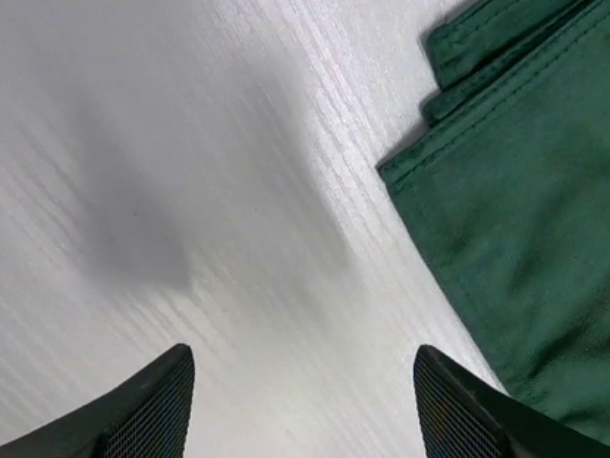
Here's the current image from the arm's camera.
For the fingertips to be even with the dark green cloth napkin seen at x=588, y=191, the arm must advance 5.7 cm.
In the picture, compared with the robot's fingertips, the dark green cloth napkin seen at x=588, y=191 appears higher.
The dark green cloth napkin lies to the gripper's right.
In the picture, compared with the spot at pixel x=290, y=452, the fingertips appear higher.
